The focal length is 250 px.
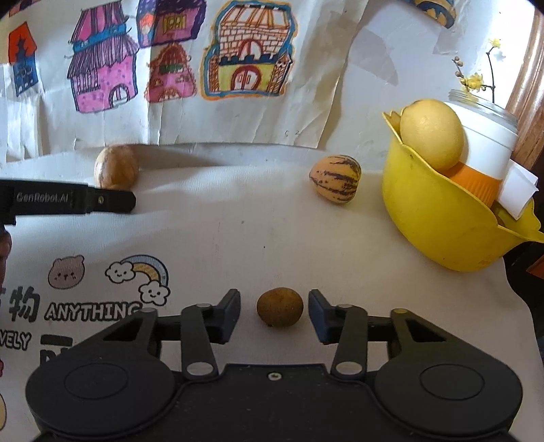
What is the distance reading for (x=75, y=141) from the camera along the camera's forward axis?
18.6cm

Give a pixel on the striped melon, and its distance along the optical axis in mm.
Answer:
[336, 184], 231 mm

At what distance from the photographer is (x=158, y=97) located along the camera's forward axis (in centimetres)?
19.0

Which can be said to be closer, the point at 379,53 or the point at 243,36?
the point at 243,36

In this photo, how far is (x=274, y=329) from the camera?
0.524 feet

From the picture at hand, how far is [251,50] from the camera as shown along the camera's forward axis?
0.181 m

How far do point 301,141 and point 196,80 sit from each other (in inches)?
5.24

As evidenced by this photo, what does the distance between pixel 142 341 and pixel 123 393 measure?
0.081ft

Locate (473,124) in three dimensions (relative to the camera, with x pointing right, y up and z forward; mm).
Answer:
(160, 89, 144)

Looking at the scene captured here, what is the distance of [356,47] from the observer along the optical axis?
19.6cm

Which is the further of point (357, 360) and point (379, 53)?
point (379, 53)

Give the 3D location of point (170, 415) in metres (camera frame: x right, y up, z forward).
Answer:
(-0.022, -0.038, 0.040)

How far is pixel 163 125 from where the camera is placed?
0.697 feet

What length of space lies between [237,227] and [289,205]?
58 millimetres

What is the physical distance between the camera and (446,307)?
19.0 centimetres

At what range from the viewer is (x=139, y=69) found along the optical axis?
0.164 metres

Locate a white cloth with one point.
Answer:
(238, 238)

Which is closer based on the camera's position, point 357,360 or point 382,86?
point 357,360

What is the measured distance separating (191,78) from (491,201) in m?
0.296
